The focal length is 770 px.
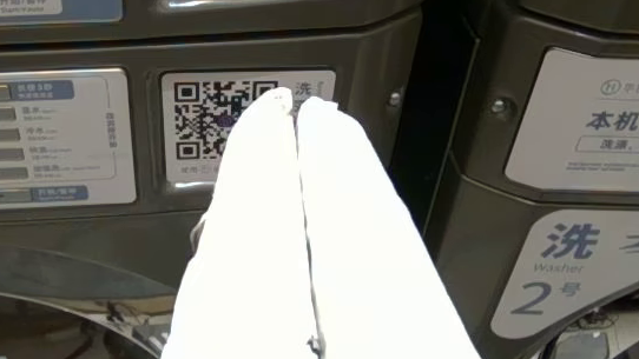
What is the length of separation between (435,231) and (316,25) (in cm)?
23.8

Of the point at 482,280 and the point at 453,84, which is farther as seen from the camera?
the point at 482,280

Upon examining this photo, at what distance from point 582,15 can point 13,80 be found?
317mm

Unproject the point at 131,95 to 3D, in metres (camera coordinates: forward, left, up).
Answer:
(0.430, 0.108, 0.048)

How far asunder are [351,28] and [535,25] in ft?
0.36

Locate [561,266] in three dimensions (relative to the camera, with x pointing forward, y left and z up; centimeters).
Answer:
(59.3, -17.6, -6.4)

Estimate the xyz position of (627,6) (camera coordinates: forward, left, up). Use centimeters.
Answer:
(44.1, -16.6, 9.5)

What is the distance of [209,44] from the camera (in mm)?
416

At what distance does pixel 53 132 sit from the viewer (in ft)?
1.42

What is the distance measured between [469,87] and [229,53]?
18.0cm

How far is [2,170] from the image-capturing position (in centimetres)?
44.4

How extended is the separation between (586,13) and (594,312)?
0.29 meters

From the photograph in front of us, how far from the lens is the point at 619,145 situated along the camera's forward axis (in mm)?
512

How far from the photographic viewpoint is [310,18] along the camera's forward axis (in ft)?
1.38

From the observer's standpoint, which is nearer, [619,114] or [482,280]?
[619,114]

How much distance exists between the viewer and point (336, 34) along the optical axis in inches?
17.04

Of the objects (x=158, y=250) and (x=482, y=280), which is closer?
(x=158, y=250)

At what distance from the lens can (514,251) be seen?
58.0 centimetres

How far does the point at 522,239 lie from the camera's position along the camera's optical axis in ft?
1.88

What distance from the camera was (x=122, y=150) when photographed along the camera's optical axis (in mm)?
453

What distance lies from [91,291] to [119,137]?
0.523 ft
